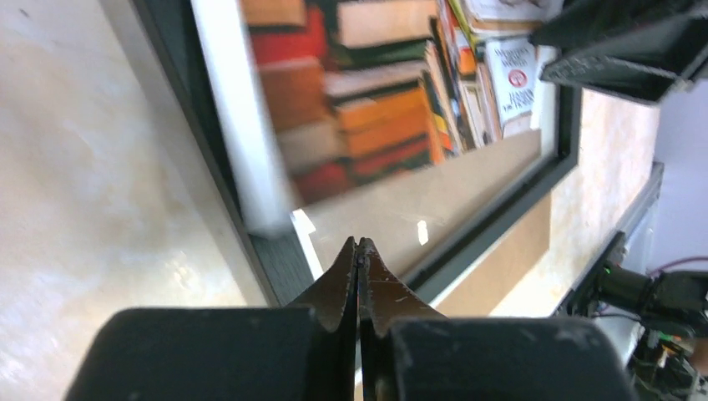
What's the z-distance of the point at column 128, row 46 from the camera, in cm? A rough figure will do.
Around 12 centimetres.
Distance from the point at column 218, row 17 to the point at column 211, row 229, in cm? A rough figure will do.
Around 9 centimetres.
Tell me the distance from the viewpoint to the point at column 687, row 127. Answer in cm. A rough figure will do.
Around 64 centimetres.
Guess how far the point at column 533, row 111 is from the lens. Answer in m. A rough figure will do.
Around 0.32 metres.
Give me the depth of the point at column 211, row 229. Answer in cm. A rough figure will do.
Around 16 centimetres.
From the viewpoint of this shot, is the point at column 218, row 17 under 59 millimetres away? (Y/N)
N.
